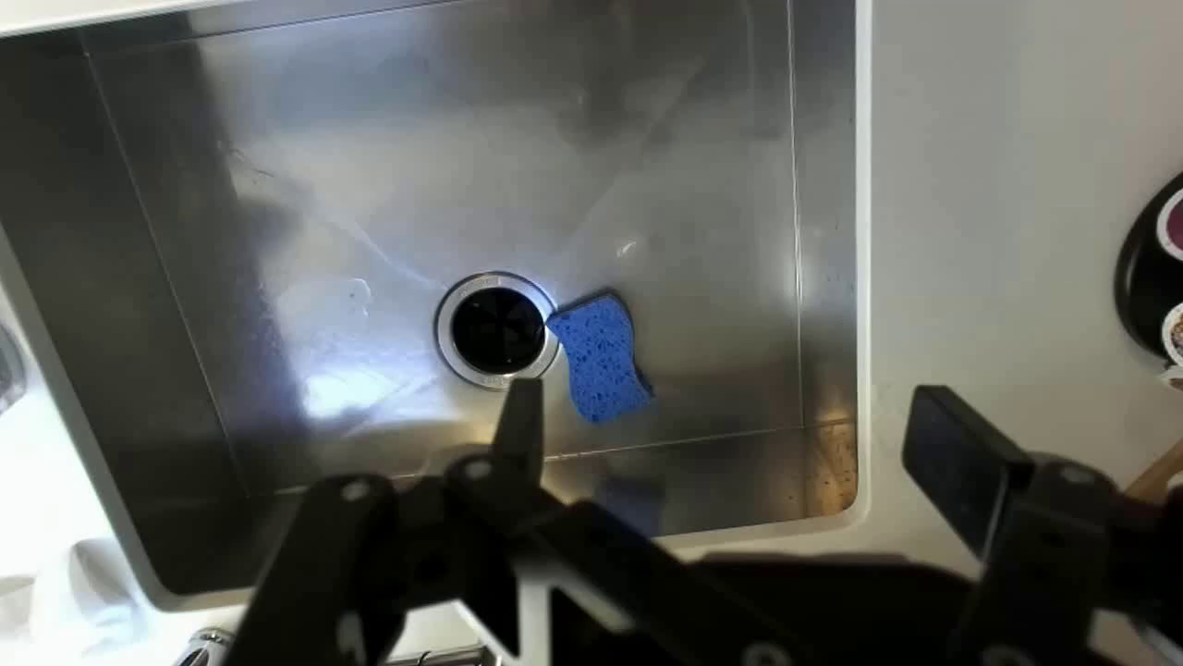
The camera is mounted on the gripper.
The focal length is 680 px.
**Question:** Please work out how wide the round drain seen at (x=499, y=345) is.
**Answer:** Roughly 10.3 cm.

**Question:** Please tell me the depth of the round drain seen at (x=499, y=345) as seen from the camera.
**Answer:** Roughly 64.9 cm.

